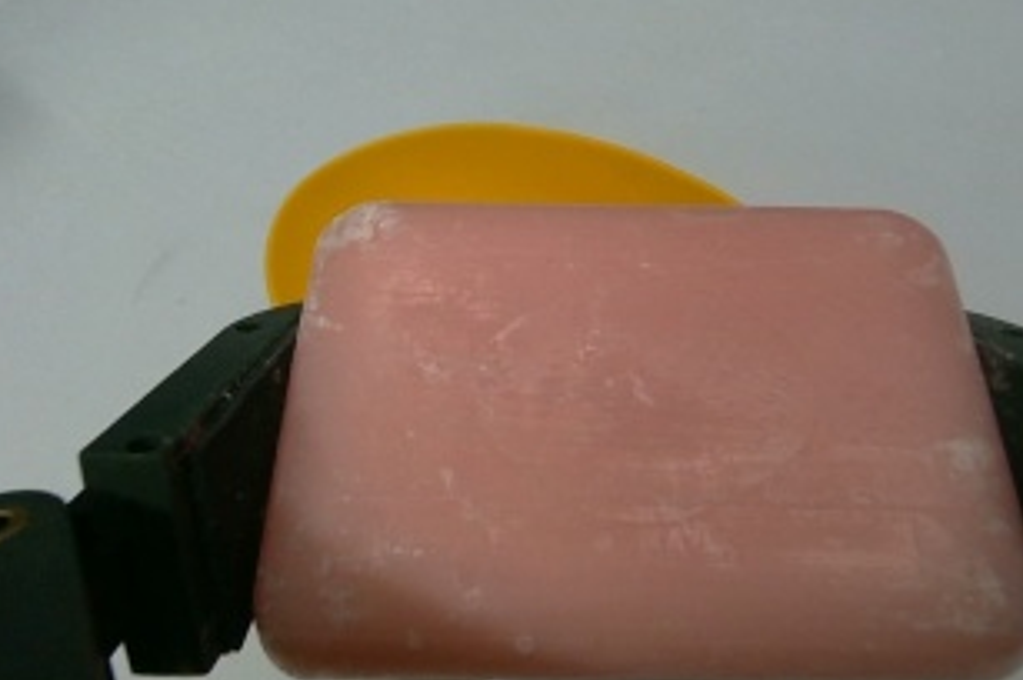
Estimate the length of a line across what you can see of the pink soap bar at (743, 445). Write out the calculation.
Physical size ≈ 7.3 cm
Edges: (283, 440), (1002, 448)
Size in the image = sqrt((1002 - 283)^2 + (448 - 440)^2) = 719 px
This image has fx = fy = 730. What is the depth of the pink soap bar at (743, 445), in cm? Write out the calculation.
Depth = focal length * physical size / size in the image = 730 * 7.3 / 719 = 7.4 cm
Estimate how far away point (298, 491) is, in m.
0.070
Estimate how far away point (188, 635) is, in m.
0.067
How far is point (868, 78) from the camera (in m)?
0.225
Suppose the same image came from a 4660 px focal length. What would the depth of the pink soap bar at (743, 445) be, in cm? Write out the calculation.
Depth = focal length * physical size / size in the image = 4660 * 7.3 / 719 = 47.3 cm
